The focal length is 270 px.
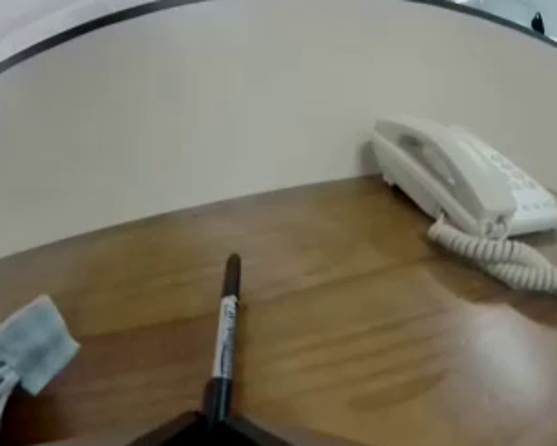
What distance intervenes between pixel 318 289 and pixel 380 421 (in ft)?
0.33

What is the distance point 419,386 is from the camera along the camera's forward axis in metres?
0.12

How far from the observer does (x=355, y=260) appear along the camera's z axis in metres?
0.22

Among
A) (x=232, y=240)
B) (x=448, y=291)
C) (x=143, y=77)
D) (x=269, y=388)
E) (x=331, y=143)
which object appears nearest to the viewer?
(x=269, y=388)

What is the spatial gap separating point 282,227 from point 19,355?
0.806 ft

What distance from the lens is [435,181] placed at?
0.27 m

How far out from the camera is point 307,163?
15.67 inches

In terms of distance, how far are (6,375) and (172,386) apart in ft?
0.28

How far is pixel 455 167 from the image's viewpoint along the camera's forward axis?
0.789ft

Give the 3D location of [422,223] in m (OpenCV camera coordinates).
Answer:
(0.145, -0.003, 0.274)

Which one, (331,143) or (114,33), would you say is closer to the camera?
(114,33)

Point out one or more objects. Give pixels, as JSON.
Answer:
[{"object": "pen", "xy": [221, 324]}]

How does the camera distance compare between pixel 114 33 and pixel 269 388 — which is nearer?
pixel 269 388

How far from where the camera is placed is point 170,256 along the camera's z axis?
0.25 meters

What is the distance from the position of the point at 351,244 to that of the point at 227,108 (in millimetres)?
229

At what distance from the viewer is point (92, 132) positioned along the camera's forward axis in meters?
0.30

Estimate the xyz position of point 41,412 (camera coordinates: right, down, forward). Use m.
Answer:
(-0.135, 0.106, 0.097)

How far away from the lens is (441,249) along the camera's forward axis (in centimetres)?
23.0
